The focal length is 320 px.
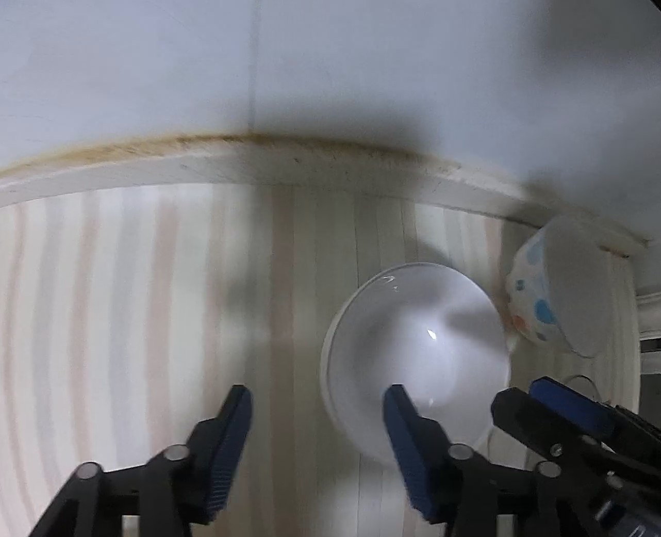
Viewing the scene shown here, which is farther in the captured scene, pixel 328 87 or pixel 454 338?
pixel 454 338

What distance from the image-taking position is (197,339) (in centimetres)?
19.5

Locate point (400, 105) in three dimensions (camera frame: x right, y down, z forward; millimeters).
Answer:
(43, -99, 171)

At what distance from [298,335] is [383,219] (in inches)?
4.50

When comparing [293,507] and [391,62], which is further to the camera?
[293,507]

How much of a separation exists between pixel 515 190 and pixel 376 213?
135 mm

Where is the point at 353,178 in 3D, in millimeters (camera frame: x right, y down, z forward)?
(18, -68, 235)

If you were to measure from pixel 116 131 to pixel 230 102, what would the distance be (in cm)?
8.5

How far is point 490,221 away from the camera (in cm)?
28.4

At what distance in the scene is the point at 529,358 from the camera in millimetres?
255

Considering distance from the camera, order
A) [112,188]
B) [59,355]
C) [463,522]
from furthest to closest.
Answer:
[112,188] > [59,355] > [463,522]

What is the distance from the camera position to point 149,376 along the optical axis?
18.0 cm

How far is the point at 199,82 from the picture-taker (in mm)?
144

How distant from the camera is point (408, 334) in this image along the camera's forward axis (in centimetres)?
21.6

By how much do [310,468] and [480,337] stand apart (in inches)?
5.88

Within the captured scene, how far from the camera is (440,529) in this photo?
19.0cm

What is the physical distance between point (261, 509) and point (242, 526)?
0.81 inches

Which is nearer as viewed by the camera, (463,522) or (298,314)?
(463,522)

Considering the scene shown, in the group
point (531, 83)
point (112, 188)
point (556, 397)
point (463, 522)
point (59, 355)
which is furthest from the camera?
point (112, 188)

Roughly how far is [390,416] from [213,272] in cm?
15.8

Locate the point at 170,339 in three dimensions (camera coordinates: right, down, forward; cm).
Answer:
(-10.8, 4.6, 19.1)

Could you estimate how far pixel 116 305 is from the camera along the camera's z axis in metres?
0.188

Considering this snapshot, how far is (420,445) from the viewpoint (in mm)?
78
